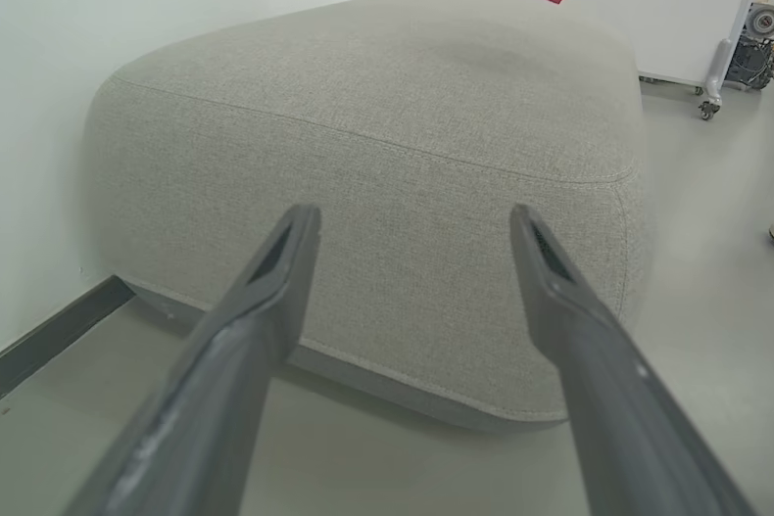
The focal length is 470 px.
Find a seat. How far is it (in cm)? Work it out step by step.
Pixel: (389, 93)
Opposite edges: (115, 72), (647, 267)
Span in pixels = sqrt((647 - 115)^2 + (267 - 72)^2) = 567 px
True span: about 52.8 cm
Depth = focal length * true span / span in pixels = 470 * 52.8 / 567 = 43.8 cm
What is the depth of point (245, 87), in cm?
42.6
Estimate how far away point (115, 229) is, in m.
0.500
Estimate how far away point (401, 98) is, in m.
0.408
